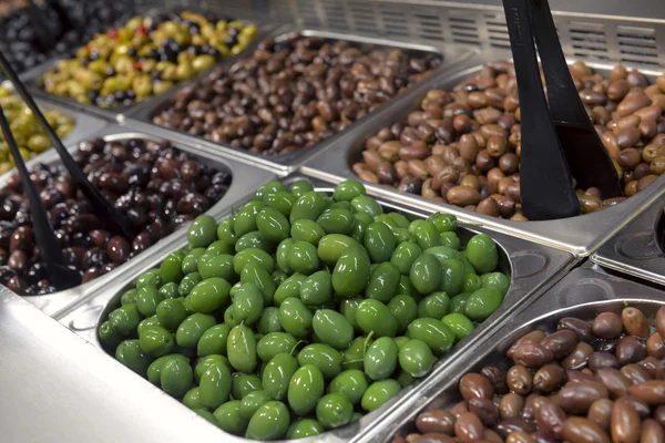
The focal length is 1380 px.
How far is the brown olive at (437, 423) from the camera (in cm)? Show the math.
Edges: (415, 420), (454, 422)
Physical size ≈ 2.0 cm
Size in the image = sqrt((454 - 415)^2 + (422 - 420)^2) = 39 px
Depth = focal length * physical size / size in the image = 1380 * 2.0 / 39 = 70.8 cm
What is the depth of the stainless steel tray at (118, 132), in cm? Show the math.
Edges: (30, 303), (265, 166)
Physical size ≈ 19.7 cm
Size in the image = sqrt((265 - 30)^2 + (303 - 166)^2) = 272 px
Depth = focal length * physical size / size in the image = 1380 * 19.7 / 272 = 99.9 cm
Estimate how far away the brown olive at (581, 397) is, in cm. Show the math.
Edges: (555, 397), (608, 397)
Physical size ≈ 2.7 cm
Size in the image = 608 - 555 = 53 px
Depth = focal length * physical size / size in the image = 1380 * 2.7 / 53 = 70.3 cm
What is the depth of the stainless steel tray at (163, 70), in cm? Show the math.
Edges: (21, 78), (276, 27)
Physical size ≈ 25.8 cm
Size in the image = sqrt((276 - 21)^2 + (78 - 27)^2) = 260 px
Depth = focal length * physical size / size in the image = 1380 * 25.8 / 260 = 136.9 cm
